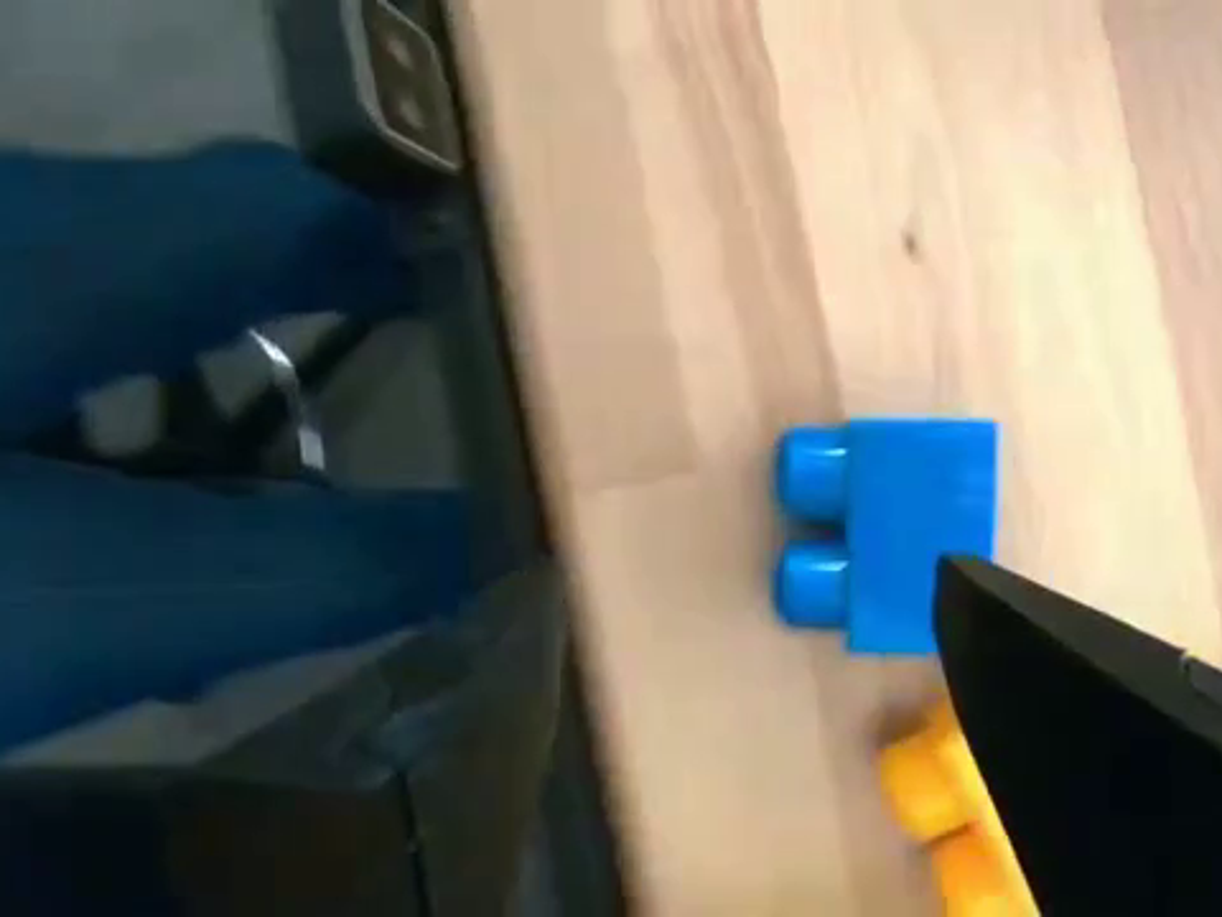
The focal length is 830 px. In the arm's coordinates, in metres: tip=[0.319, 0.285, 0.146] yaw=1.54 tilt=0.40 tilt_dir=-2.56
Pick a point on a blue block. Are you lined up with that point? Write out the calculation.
Blue block: pixel (887, 531)
Spot straight below the gripper: (824, 514)
Error right in the image ≈ 0.017 m
Error up in the image ≈ -0.003 m
Image right, in the arm's axes = (cos(yaw), sin(yaw)) = (cos(1.54), sin(1.54)) = (0.031, 1.000)
Image up, in the arm's axes = (-sin(yaw), cos(yaw)) = (-1.000, 0.031)
Move = error right × image right + error up × image up = 0.017 × (0.031, 1.000) + (-0.003) × (-1.000, 0.031) = (0.004, 0.017) m
Goal = tip + move = (0.319, 0.285) + (0.004, 0.017) = (0.323, 0.302) m
Distance to move = √(0.004² + 0.017²) = 0.017 m
Lined up (within 0.02 m)? 0.017 < 0.02, so yes
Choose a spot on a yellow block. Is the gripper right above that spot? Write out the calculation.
Yellow block: pixel (943, 790)
Spot straight below the gripper: (824, 514)
Error right in the image ≈ 0.032 m
Error up in the image ≈ -0.073 m
Image right, in the arm's axes = (cos(yaw), sin(yaw)) = (cos(1.54), sin(1.54)) = (0.031, 1.000)
Image up, in the arm's axes = (-sin(yaw), cos(yaw)) = (-1.000, 0.031)
Move = error right × image right + error up × image up = 0.032 × (0.031, 1.000) + (-0.073) × (-1.000, 0.031) = (0.074, 0.030) m
Goal = tip + move = (0.319, 0.285) + (0.074, 0.030) = (0.393, 0.315) m
Distance to move = √(0.074² + 0.030²) = 0.080 m
Lined up (within 0.02 m)? 0.080 ≥ 0.02, so no
